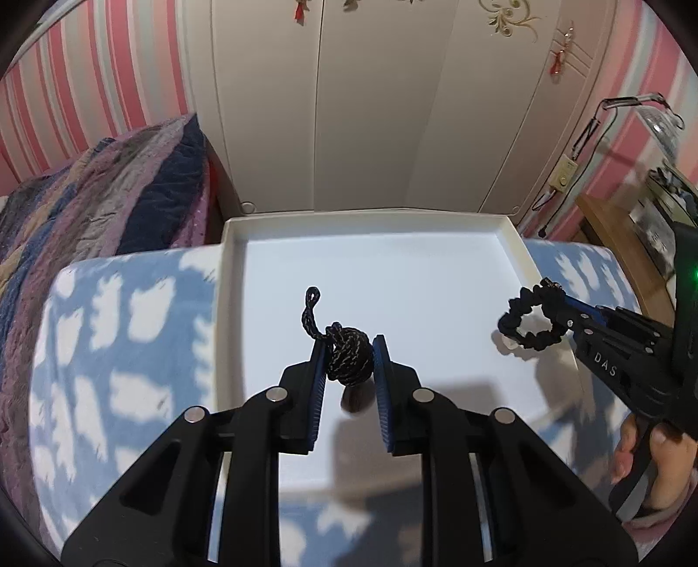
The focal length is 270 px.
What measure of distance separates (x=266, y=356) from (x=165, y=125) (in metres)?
1.284

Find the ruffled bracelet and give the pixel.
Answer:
(530, 323)

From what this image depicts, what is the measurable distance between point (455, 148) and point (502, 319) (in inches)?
37.02

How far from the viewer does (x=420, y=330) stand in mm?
237

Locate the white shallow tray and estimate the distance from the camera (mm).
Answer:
(232, 244), 241 mm

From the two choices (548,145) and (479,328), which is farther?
(548,145)

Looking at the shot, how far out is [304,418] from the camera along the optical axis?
0.069m

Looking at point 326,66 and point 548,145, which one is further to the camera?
point 548,145

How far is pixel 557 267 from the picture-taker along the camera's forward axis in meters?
0.307

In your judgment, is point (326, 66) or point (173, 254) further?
point (326, 66)

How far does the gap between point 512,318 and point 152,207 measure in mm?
761

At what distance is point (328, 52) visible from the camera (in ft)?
1.882

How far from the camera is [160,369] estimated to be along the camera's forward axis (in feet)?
0.600

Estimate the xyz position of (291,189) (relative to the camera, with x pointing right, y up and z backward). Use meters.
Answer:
(-0.224, 0.348, -0.994)

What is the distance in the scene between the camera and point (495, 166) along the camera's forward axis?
0.974 meters

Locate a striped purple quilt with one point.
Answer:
[110, 187]

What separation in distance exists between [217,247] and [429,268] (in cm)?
22.5

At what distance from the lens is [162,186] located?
0.597 meters

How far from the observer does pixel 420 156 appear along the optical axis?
0.940 m

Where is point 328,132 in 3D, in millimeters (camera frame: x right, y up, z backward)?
(-69, 493, -818)
